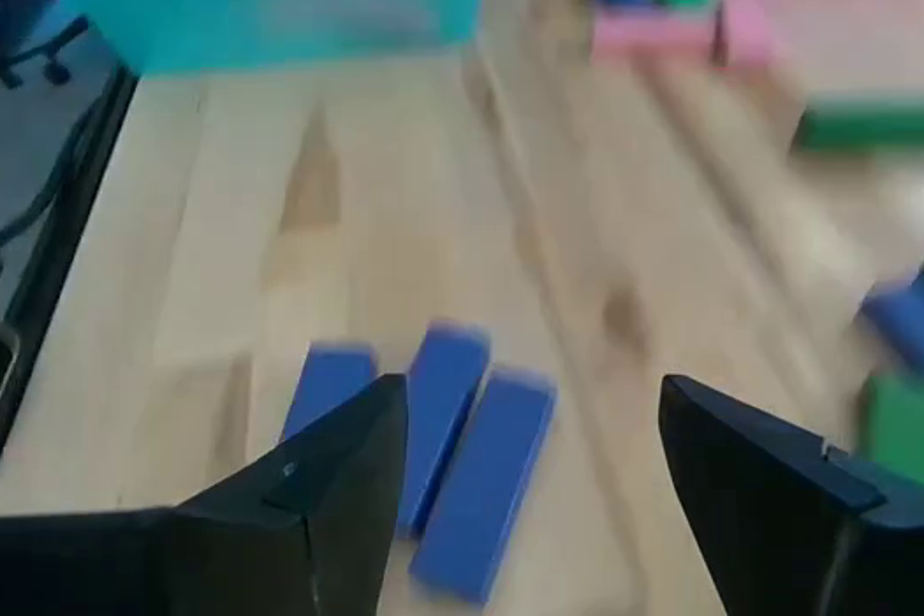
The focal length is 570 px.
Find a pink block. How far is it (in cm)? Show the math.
Location: (645, 32)
Edges: (593, 32), (713, 34)
Apparent size = sqrt((713 - 593)**2 + (34 - 32)**2) = 120 px
Real size ~ 7.3 cm
Depth = focal length * real size / apparent size = 570 * 7.3 / 120 = 34.7 cm
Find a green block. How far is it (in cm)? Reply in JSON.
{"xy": [910, 442], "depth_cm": 18.4}
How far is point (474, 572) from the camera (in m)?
0.169
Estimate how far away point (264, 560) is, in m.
0.050
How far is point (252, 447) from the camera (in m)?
0.213
